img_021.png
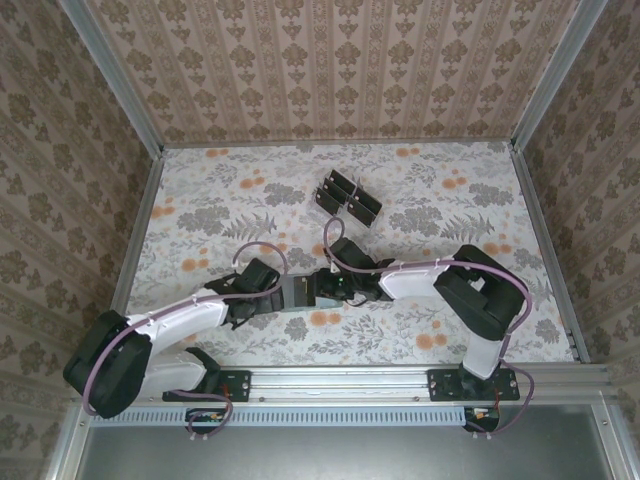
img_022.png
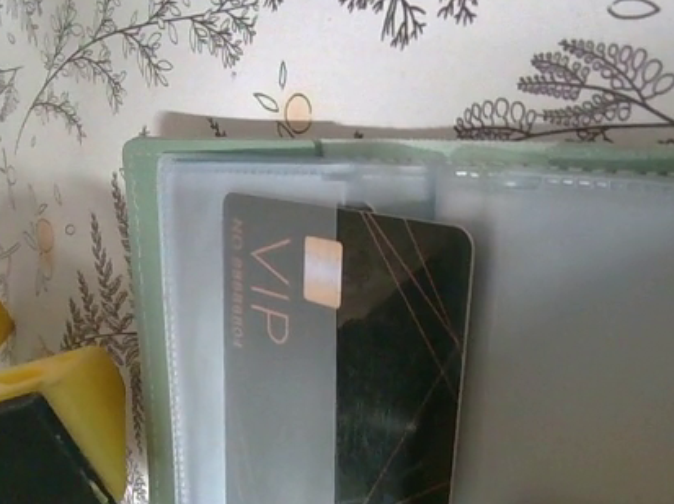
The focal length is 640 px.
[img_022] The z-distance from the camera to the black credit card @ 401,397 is 10.4 centimeters.
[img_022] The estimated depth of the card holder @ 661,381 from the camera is 7.6 centimeters.
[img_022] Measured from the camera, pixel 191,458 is 15.5 centimeters away.
